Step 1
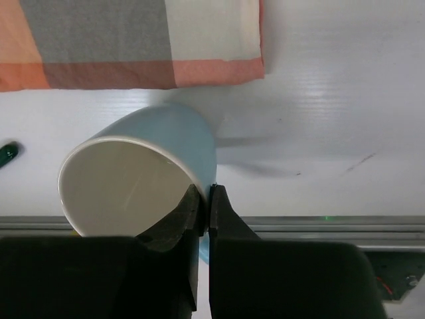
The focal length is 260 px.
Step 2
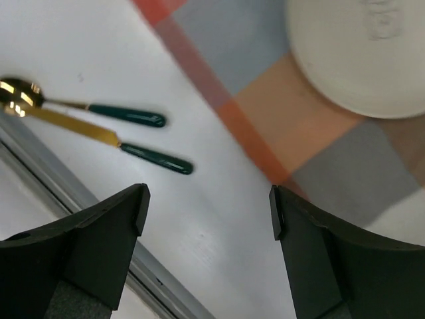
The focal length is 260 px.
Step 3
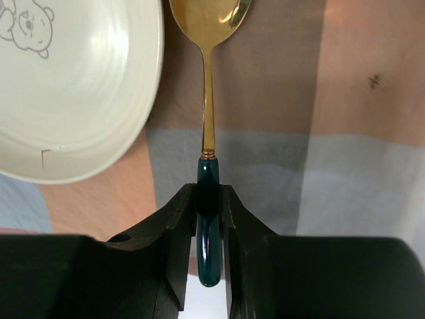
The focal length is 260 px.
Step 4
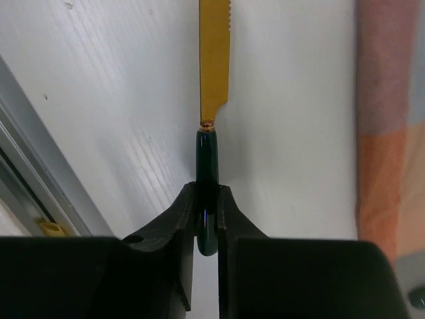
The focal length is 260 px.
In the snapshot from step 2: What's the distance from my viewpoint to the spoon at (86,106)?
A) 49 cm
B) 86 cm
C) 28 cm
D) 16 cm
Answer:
C
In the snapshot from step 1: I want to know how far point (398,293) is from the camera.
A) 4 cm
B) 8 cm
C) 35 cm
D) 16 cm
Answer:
C
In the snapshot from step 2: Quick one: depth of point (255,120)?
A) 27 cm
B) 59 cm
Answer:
A
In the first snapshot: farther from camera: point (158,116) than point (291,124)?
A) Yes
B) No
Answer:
B
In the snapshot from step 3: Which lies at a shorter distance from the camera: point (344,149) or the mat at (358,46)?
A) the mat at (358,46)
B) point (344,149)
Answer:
A
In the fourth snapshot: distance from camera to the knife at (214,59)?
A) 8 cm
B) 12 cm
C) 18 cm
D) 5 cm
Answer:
B
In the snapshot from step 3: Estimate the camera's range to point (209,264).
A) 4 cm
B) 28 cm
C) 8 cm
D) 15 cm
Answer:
D
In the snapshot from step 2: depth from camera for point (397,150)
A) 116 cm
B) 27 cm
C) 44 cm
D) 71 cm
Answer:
B
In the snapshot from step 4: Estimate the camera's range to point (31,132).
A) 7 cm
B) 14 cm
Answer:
B
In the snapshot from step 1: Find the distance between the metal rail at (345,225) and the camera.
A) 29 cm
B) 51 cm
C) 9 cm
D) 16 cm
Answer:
A
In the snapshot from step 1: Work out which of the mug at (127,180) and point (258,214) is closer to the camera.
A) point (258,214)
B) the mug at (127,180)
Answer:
B
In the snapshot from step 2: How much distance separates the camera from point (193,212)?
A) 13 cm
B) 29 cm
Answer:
B
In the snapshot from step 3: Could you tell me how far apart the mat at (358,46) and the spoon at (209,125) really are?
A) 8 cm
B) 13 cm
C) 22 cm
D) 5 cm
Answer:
A
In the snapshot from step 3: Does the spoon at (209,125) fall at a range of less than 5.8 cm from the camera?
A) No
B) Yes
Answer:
A
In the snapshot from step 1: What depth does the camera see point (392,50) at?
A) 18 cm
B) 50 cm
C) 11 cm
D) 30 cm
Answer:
A
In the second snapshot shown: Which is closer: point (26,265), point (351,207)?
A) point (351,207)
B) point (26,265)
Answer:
B
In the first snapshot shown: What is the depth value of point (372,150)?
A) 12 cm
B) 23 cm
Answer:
B
